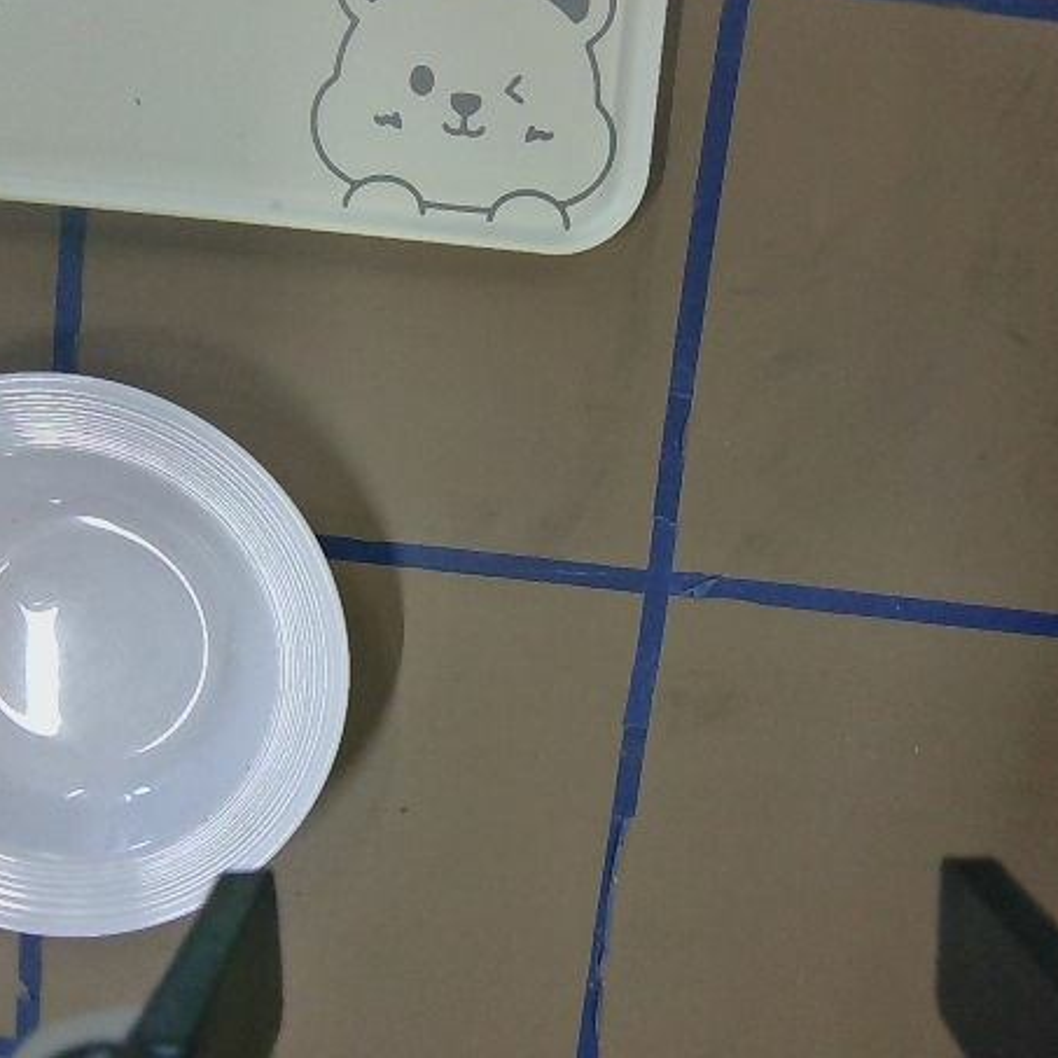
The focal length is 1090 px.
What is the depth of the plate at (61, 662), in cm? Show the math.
Actual size ≈ 22.3 cm
Opposite edges: (58, 374), (58, 933)
Size in the image = 933 - 374 = 559 px
Distance = focal length · actual size / size in the image = 1090 · 22.3 / 559 = 43.5 cm
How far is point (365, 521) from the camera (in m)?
0.440
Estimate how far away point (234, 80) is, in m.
0.411
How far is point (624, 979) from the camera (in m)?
0.471
